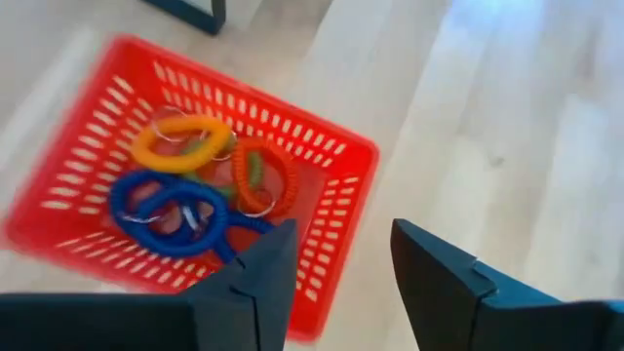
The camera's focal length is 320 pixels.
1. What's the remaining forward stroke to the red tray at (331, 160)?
10.3 cm.
